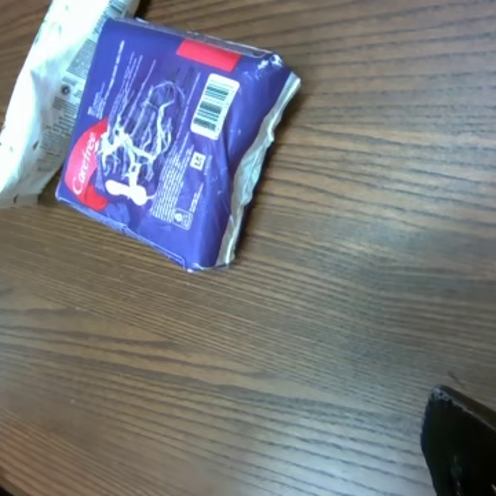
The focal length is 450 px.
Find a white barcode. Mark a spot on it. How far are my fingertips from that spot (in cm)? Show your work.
Where the fingertips would meet: pixel (203, 409), depth ~ 9.5 cm
White barcode: pixel (222, 87), depth ~ 24.1 cm
Ahead = object depth - fingertip depth = 24.1 - 9.5 = 14.6 cm
Right of the fingertips ~ 1.0 cm
Down from the fingertips ~ -12.0 cm
Total distance = sqrt(ahead**2 + right**2 + down**2) = sqrt(14.6**2 + 1.0**2 + (-12.0)**2) = 18.9 cm
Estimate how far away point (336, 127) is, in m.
0.27
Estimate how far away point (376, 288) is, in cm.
26.4
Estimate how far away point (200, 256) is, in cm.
26.0
